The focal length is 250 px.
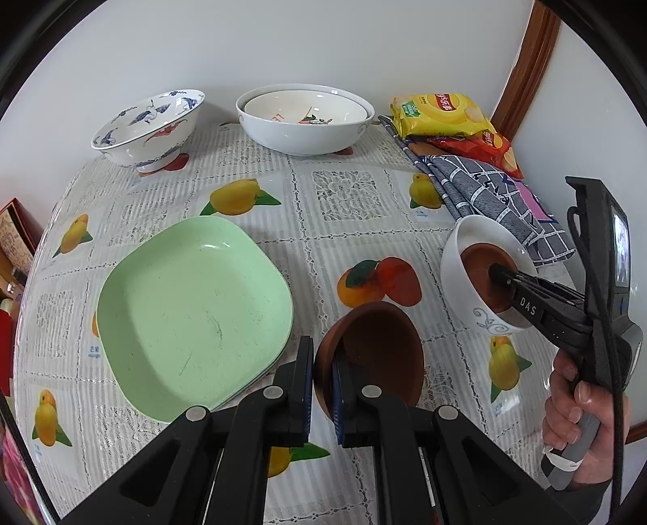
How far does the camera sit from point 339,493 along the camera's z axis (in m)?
0.133

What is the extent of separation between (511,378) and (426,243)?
18.1cm

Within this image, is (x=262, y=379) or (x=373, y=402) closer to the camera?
(x=373, y=402)

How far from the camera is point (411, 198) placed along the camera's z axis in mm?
295

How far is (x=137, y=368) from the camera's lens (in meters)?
0.138

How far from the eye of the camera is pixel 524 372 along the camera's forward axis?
0.193m

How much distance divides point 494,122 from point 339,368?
728mm

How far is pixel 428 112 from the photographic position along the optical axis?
12.56 inches

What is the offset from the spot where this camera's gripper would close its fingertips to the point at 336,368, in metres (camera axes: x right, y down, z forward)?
(0.007, -0.002, -0.040)

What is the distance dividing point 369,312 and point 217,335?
0.114 metres

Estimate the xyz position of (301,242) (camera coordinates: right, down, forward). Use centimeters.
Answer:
(-1.7, -3.7, 23.6)

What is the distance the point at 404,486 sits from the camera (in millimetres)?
39

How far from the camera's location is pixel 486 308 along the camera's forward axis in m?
0.158

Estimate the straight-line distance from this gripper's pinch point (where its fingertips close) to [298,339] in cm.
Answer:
6.3

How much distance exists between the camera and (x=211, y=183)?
267 mm

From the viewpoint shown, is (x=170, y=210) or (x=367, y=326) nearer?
(x=367, y=326)

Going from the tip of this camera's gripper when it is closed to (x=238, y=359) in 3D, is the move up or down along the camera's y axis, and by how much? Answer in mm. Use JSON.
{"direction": "down", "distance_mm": 20}

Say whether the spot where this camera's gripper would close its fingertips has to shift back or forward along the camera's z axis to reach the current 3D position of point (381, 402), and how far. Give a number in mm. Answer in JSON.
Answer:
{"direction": "back", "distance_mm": 61}

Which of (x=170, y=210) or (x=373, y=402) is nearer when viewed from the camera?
(x=373, y=402)

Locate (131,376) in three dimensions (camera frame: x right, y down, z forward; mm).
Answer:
(-132, 67, 128)

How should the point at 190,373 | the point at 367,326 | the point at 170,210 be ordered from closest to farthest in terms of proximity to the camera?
the point at 367,326
the point at 190,373
the point at 170,210

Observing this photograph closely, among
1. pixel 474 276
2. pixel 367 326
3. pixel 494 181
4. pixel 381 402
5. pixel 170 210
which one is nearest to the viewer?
pixel 381 402

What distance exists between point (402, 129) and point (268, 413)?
1.427 feet

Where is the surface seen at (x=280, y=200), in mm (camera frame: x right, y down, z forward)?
(-43, -88, 259)

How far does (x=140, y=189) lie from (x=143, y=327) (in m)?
0.210

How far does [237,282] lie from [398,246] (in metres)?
0.165

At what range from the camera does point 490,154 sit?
0.337 m
